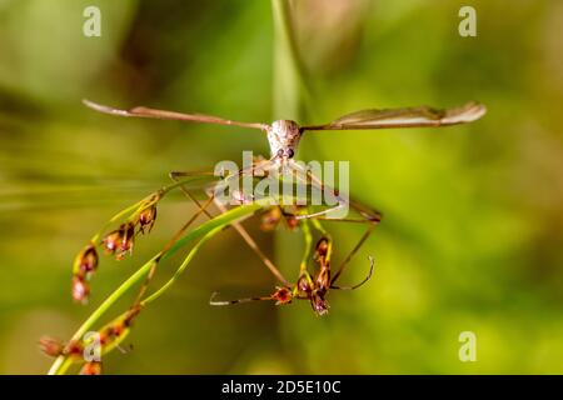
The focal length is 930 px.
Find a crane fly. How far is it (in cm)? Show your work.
Position in the image: (302, 216)
Opposite edges: (118, 235), (486, 111)
Size in the image = sqrt((486 - 118)^2 + (235 - 111)^2) = 388 px
Physical size ≈ 3.9 cm
Depth = focal length * physical size / size in the image = 930 * 3.9 / 388 = 9.3 cm
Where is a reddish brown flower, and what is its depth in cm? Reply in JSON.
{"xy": [120, 240], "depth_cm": 8.4}
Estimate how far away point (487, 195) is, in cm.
12.4
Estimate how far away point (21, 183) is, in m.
0.120
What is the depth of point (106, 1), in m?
0.124
